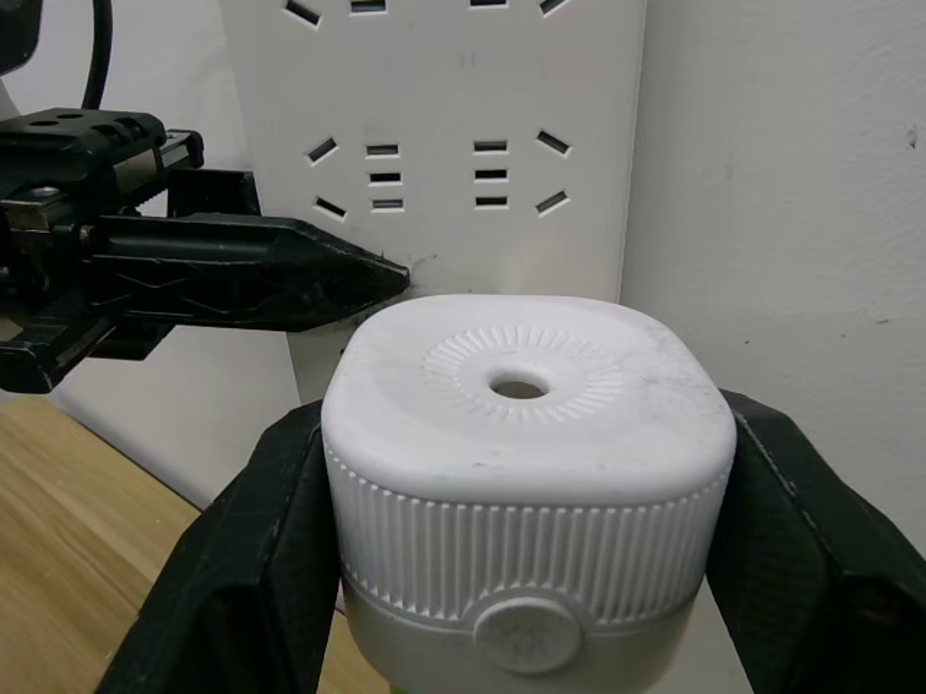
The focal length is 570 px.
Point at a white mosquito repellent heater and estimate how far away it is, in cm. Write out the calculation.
Position in the image: (527, 435)
Opposite edges: (332, 494), (724, 494)
Span in the image = 724 - 332 = 392 px
Actual span ≈ 4.9 cm
Depth = focal length · actual span / span in the image = 570 · 4.9 / 392 = 7.1 cm
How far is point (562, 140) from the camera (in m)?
0.12
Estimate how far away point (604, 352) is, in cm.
9.2
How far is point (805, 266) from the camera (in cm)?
15.0
